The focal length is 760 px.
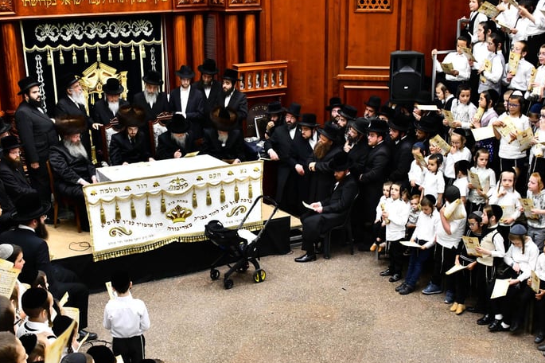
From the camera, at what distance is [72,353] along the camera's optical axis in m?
4.75

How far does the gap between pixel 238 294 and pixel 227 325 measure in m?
0.88

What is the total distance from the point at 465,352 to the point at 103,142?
6150mm

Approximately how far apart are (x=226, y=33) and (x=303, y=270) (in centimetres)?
500

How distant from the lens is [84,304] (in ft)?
26.3

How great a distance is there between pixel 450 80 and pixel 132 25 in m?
5.41

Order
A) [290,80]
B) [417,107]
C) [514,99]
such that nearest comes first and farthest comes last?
[514,99], [417,107], [290,80]

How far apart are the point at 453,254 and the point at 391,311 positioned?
1153 millimetres

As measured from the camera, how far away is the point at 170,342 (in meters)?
8.17

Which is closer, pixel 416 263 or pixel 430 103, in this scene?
pixel 416 263

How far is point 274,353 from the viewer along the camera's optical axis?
26.0 ft

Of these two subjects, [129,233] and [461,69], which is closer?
[129,233]

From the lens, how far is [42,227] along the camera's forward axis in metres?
8.11

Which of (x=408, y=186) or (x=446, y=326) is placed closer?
(x=446, y=326)

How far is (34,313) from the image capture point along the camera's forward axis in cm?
546

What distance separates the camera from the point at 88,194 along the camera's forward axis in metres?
9.31

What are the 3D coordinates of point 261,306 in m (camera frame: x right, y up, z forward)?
(-0.13, -1.50, 9.11)

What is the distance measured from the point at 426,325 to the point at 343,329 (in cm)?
98

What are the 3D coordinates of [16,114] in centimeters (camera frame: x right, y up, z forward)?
(-356, 93, 1052)

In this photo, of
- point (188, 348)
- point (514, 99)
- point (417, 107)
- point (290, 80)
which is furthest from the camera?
point (290, 80)

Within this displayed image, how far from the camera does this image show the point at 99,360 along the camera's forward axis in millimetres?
5280

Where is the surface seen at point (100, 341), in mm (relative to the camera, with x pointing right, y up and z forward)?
(-1855, -1730, 8074)

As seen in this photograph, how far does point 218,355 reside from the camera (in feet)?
26.0
